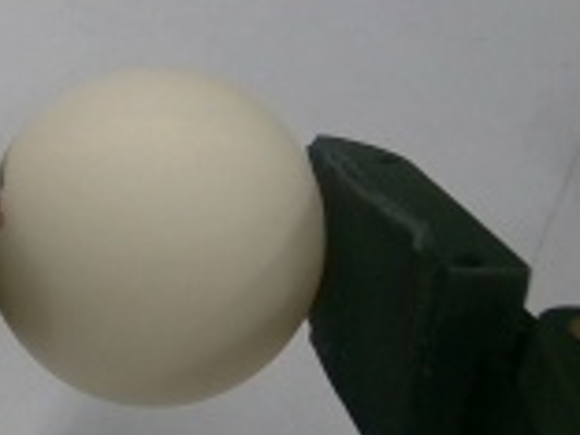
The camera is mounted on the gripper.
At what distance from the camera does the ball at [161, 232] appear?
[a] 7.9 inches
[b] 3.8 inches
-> [b]
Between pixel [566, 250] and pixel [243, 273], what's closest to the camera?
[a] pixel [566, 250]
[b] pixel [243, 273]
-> [b]
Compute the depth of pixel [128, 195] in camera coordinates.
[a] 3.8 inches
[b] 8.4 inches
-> [a]
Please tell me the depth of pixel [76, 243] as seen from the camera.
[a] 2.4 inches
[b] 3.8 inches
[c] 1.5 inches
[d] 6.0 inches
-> [b]
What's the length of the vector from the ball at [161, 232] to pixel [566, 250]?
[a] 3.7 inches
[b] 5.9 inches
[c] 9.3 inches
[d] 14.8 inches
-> [b]
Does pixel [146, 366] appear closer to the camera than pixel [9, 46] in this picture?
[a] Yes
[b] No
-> [a]
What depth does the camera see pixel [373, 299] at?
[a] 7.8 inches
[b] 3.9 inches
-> [b]
